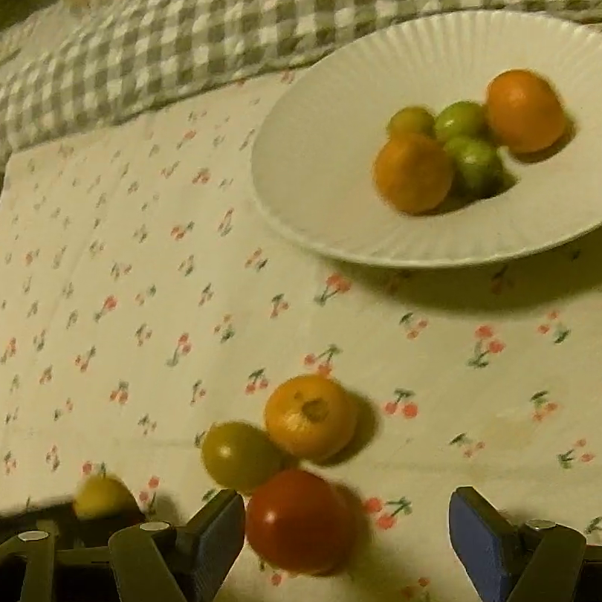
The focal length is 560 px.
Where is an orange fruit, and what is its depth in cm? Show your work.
Location: (311, 415)
Opposite edges: (279, 386), (343, 449)
Span in the image = sqrt((343 - 279)^2 + (449 - 386)^2) = 90 px
Actual span: about 3.5 cm
Depth = focal length * actual span / span in the image = 560 * 3.5 / 90 = 21.8 cm
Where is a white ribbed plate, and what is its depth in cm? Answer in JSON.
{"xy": [319, 140], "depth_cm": 29.2}
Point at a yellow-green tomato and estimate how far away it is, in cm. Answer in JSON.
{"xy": [241, 458], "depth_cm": 21.3}
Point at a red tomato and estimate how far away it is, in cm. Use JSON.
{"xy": [303, 522], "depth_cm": 18.7}
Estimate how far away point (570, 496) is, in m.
0.184
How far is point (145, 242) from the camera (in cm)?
34.1
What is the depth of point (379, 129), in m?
0.300
